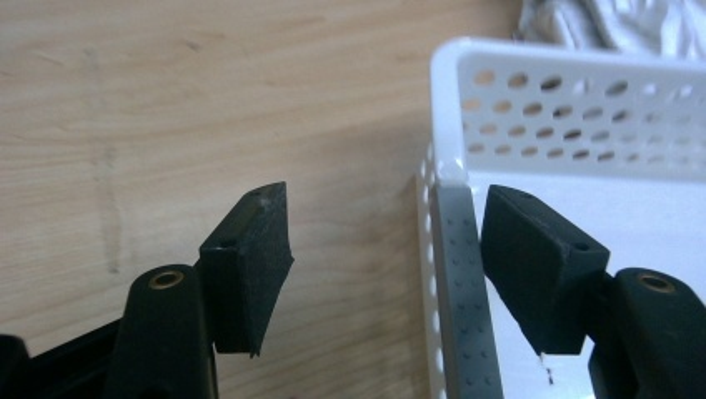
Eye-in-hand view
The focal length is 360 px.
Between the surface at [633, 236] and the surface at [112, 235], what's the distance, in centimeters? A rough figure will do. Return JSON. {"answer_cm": 27}
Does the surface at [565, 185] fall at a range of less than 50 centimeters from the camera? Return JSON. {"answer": true}
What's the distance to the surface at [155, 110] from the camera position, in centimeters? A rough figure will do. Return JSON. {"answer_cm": 21}
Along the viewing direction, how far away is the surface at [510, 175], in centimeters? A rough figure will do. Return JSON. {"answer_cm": 21}
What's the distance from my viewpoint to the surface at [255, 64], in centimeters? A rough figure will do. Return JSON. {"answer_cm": 23}
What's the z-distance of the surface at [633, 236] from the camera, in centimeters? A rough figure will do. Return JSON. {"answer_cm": 20}
